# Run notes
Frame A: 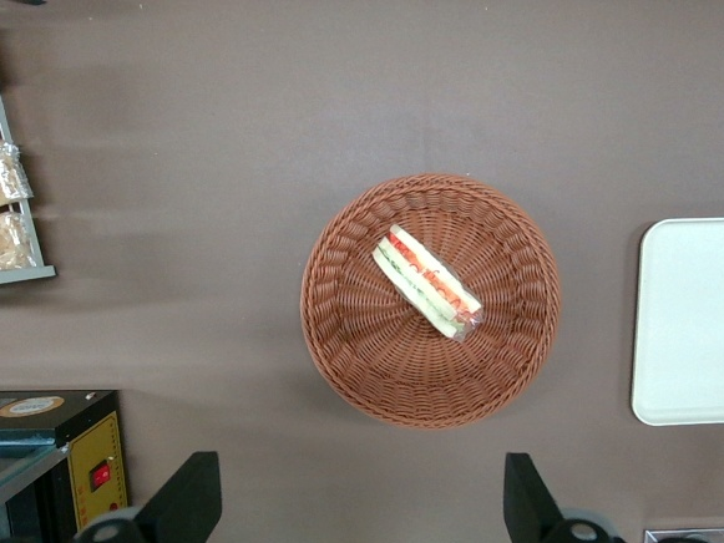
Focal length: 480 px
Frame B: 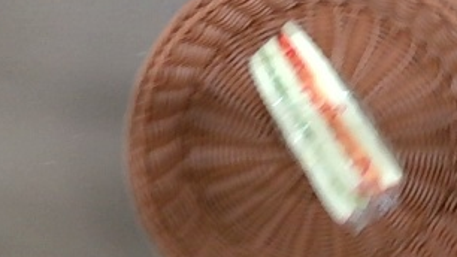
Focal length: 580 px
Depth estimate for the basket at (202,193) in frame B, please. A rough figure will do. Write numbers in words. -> Forty-seven centimetres.
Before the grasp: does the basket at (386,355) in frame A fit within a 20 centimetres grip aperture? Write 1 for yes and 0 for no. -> 0
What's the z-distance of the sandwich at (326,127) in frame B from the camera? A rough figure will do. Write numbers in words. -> Thirty-seven centimetres.
